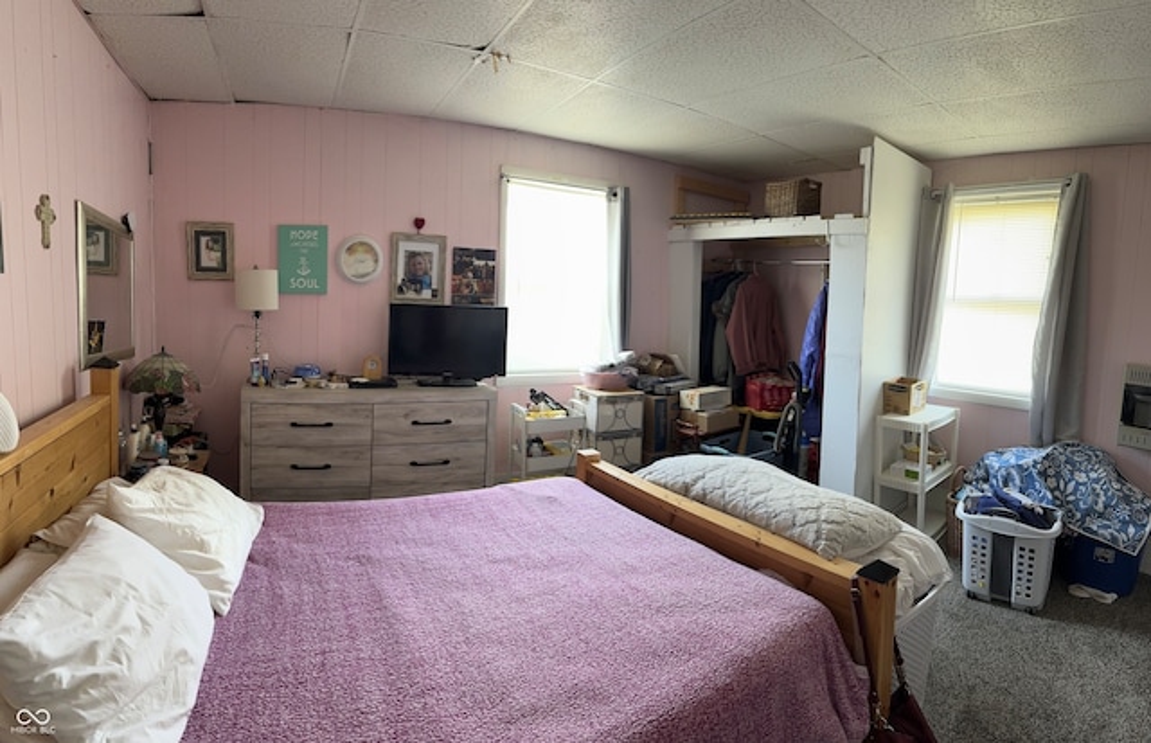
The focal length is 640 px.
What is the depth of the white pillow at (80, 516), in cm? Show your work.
Endpoints: (46, 543), (128, 481)
Actual span ≈ 25.1 cm
Apparent span = √((128 − 46)² + (543 − 481)²) = 103 px
Distance = focal length × actual span / apparent span = 640 × 25.1 / 103 = 156.0 cm
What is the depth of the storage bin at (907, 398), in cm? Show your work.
Endpoints: (882, 396), (927, 396)
Actual span ≈ 26.6 cm
Apparent span = 927 − 882 = 45 px
Distance = focal length × actual span / apparent span = 640 × 26.6 / 45 = 378.3 cm
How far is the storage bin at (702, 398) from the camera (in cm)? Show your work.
Endpoints: (679, 401), (730, 396)
Actual span ≈ 34.5 cm
Apparent span = √((730 − 679)² + (401 − 396)²) = 51 px
Distance = focal length × actual span / apparent span = 640 × 34.5 / 51 = 432.9 cm
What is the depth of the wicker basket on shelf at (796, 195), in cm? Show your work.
Endpoints: (764, 197), (821, 197)
Actual span ≈ 35.6 cm
Apparent span = 821 − 764 = 57 px
Distance = focal length × actual span / apparent span = 640 × 35.6 / 57 = 399.7 cm
